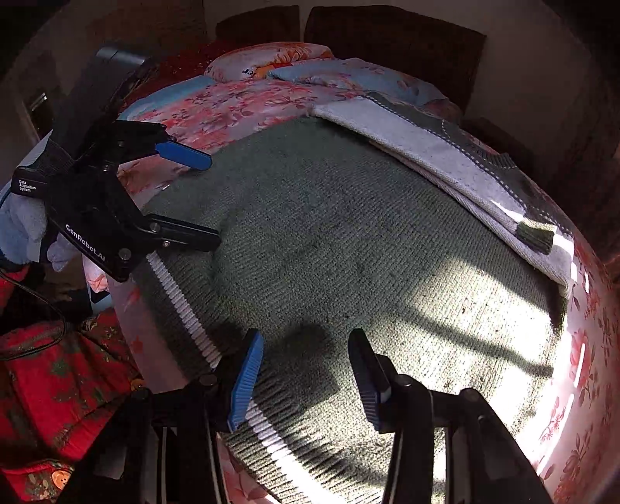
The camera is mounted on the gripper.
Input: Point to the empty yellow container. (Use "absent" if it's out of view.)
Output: absent
Input: distance from camera to pixel column 366, row 309 (mm)? No need to be exact. Answer in a sentence.
Output: That's 151 millimeters.
Input: Can you tell how far pixel column 365, row 303 is from the camera (mm)? No need to be exact. Tell me briefly.
Output: 153 millimeters.
